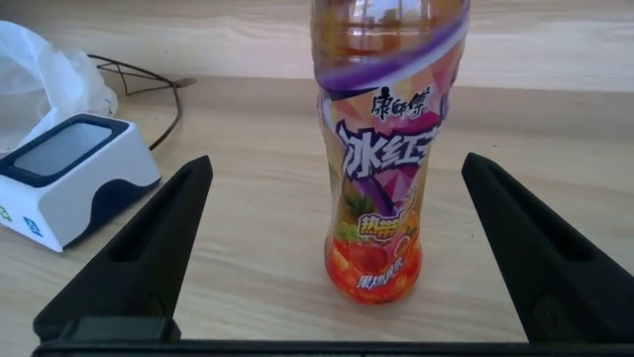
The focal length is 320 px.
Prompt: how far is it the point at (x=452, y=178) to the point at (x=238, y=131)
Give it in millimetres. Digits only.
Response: 262

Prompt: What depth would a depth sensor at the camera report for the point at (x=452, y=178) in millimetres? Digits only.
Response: 304

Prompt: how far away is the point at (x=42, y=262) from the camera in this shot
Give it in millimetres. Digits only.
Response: 267

